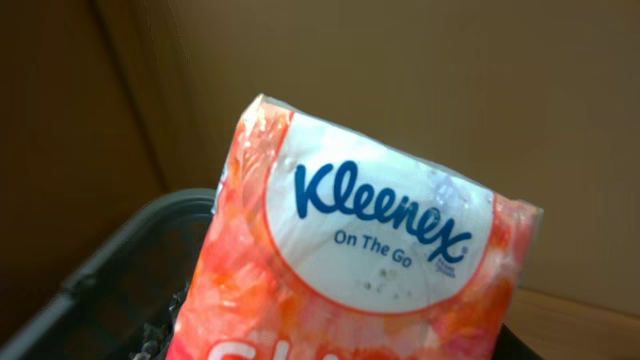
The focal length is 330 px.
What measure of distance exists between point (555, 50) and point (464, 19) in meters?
0.110

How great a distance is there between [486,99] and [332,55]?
22.3 cm

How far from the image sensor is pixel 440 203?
0.202 feet

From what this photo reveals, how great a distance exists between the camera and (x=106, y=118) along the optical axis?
1.559ft

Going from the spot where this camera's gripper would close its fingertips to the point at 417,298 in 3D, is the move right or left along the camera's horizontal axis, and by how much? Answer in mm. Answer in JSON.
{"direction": "right", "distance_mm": 19}

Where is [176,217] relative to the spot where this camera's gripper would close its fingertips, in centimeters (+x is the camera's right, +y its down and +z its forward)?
(-17.5, 1.1, 29.8)

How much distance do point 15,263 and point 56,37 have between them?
282 mm

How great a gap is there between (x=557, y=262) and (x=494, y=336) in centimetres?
64.1

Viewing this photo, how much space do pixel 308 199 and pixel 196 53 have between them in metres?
0.573

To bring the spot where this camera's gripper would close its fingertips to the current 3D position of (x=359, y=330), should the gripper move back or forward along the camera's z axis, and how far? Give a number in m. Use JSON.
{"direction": "back", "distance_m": 0.035}

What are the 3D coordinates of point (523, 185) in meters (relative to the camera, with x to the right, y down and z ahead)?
(0.314, 0.007, 0.500)

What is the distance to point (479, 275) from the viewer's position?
0.062 meters

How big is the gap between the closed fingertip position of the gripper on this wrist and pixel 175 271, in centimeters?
38.5

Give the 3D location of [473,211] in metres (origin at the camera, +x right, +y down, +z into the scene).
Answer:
(0.029, 0.006, 0.062)

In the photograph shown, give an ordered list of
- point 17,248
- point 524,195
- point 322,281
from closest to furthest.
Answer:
point 322,281 < point 17,248 < point 524,195

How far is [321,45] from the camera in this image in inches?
18.46

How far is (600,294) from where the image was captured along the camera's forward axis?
0.577m

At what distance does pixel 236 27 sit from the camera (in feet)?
1.625

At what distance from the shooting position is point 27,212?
394 mm

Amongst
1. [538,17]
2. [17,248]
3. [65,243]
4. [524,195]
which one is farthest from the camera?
[524,195]

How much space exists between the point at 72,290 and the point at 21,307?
180 millimetres

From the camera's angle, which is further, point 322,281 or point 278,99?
point 278,99

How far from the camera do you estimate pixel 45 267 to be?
422mm

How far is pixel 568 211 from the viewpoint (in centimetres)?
50.0

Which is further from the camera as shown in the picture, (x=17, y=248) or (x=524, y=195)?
(x=524, y=195)

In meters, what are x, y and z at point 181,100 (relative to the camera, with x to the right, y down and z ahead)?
(-0.264, -0.152, 0.612)

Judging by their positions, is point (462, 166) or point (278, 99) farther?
point (278, 99)
